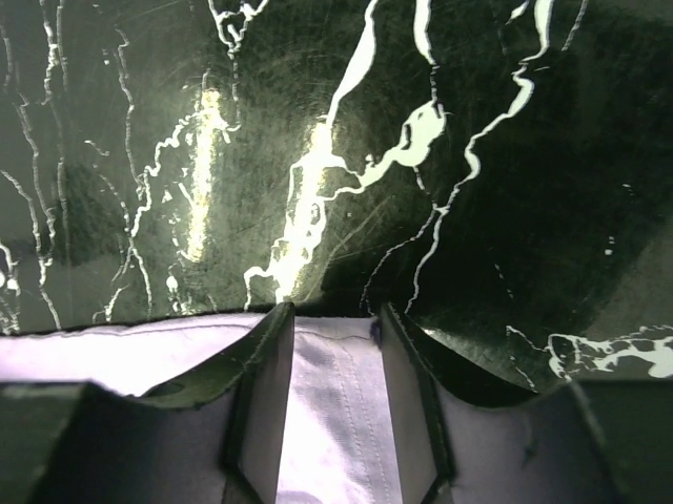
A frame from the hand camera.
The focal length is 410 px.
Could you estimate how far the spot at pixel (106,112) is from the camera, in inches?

Approximately 6.7 inches.

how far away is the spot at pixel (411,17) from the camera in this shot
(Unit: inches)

Approximately 4.5 inches.

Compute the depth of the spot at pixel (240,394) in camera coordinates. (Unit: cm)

Approximately 7.3 centimetres.

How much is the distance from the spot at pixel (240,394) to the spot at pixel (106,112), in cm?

Approximately 15.0 centimetres.

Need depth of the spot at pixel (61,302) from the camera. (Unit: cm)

Approximately 23.2 centimetres.

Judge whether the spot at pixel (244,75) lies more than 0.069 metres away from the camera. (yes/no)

Yes.

